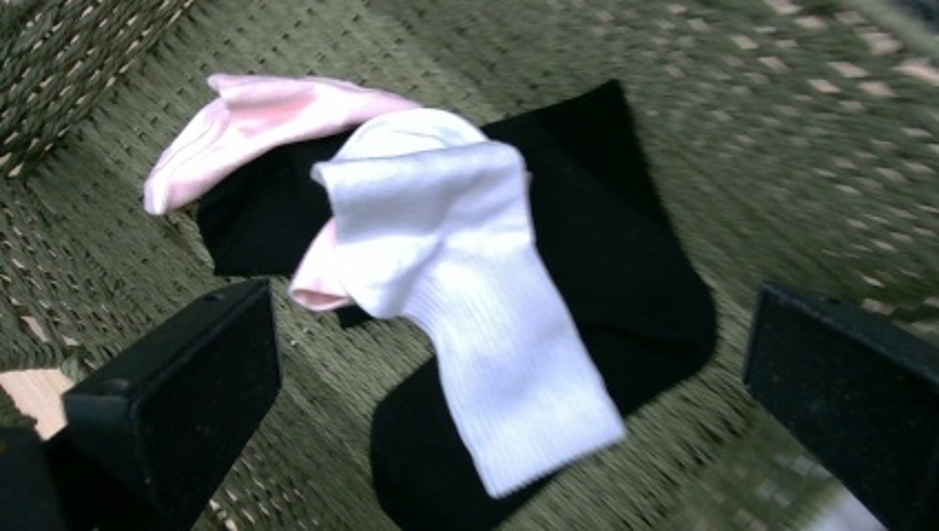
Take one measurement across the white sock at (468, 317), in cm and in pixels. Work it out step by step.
Actual size: about 18.2 cm
Opposite edges: (391, 113), (531, 481)
Size in the image = sqrt((531 - 391)^2 + (481 - 113)^2) = 394 px
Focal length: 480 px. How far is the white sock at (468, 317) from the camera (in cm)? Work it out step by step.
Depth = focal length * actual size / size in the image = 480 * 18.2 / 394 = 22.2 cm
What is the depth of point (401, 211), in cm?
19.0
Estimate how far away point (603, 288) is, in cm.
22.5
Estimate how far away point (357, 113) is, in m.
0.228
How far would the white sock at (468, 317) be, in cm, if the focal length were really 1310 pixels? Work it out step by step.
Depth = focal length * actual size / size in the image = 1310 * 18.2 / 394 = 60.5 cm
